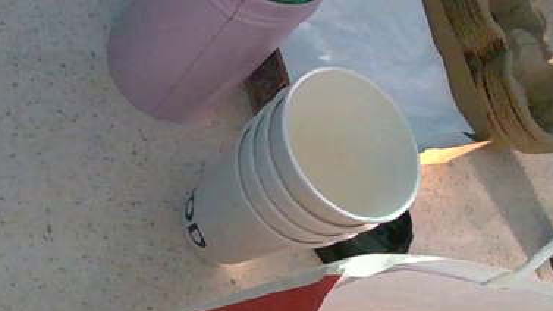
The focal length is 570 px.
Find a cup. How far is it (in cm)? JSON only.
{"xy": [343, 148], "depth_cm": 33.5}
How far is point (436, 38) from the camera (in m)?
0.564
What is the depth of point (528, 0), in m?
0.606
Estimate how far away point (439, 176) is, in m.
0.553
